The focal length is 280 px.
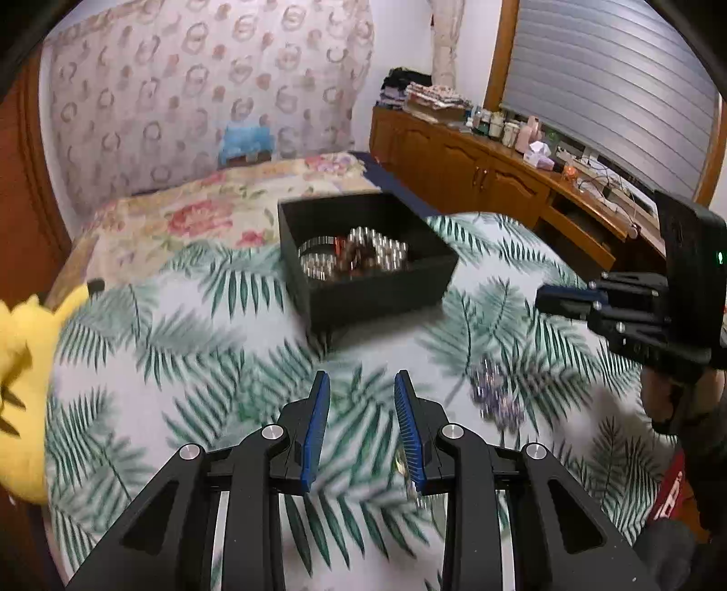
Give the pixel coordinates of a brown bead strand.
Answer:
(352, 255)

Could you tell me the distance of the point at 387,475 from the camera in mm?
154

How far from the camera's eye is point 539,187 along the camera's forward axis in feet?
3.230

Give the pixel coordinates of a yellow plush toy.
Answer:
[18,387]

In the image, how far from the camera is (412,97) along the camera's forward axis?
1.394 m

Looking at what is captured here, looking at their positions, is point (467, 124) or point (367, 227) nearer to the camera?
point (367, 227)

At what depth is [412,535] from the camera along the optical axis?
0.127m

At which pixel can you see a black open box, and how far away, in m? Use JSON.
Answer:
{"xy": [364, 296], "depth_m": 0.206}

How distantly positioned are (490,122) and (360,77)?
0.980m

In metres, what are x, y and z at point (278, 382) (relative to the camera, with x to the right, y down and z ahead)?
(-0.061, 0.052, 0.189)

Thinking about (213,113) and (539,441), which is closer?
(539,441)

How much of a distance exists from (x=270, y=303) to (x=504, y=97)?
6.648 ft

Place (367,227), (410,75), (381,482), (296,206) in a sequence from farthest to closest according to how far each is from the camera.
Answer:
(410,75) → (367,227) → (296,206) → (381,482)

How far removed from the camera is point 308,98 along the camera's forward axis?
4.946 ft

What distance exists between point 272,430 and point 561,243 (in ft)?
5.198

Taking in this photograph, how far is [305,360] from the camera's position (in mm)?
205

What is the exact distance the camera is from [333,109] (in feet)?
5.367

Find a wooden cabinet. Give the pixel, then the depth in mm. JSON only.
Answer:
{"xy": [477, 173], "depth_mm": 1254}

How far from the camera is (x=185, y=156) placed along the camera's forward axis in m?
1.376

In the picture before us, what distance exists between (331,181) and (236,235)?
0.521 m

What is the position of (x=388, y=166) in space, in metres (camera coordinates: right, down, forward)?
(0.187, -1.079, 1.905)
